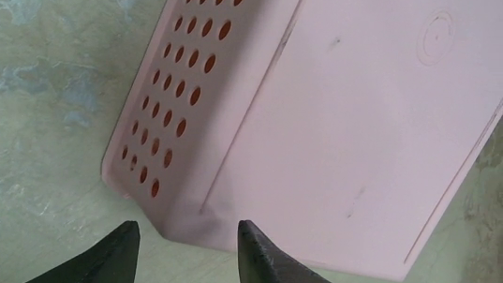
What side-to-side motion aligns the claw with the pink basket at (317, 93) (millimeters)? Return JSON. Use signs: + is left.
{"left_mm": -55}
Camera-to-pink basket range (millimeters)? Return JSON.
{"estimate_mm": 154}
